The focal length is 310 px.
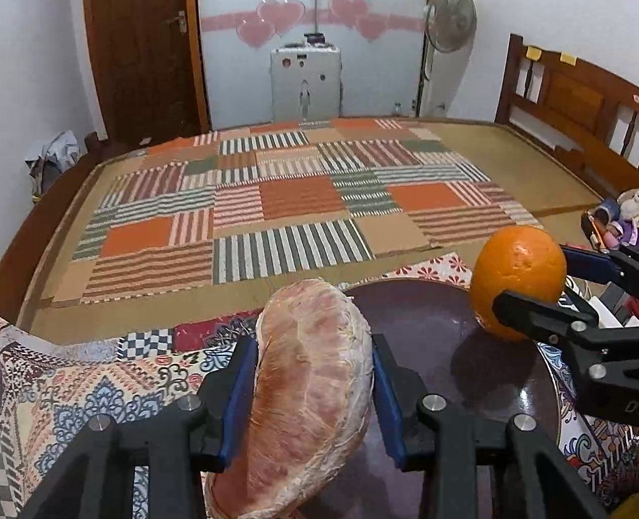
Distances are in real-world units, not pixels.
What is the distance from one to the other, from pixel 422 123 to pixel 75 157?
1.734 m

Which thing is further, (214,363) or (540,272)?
(214,363)

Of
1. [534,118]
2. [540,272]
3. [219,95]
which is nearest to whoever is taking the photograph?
[540,272]

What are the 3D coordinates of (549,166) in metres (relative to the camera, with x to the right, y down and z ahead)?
(0.947, -0.386, 0.990)

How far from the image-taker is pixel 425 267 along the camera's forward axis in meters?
0.546

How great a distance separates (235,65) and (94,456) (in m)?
1.985

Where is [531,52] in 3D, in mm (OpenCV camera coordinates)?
(995, -973, 960)

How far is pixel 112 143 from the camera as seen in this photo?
2.069 metres

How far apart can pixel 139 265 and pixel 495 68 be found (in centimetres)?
182.3

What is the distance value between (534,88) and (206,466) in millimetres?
1679

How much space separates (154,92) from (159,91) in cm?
4.4

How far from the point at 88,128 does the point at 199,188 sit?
2.046 m

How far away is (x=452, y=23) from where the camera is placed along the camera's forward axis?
116.8 cm

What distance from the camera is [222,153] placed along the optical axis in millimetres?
916

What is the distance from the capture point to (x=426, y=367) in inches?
7.64

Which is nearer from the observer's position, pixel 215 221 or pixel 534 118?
pixel 215 221

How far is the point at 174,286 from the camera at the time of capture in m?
0.506

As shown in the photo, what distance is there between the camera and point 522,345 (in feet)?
0.607

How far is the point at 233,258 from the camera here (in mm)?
561

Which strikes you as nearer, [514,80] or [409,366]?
[409,366]

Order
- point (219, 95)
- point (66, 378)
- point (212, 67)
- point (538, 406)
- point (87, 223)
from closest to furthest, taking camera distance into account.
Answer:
point (538, 406)
point (66, 378)
point (87, 223)
point (212, 67)
point (219, 95)

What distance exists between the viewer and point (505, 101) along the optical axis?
49.15 inches

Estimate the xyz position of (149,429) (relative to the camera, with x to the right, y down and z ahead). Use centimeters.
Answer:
(-4.3, 4.3, 6.2)
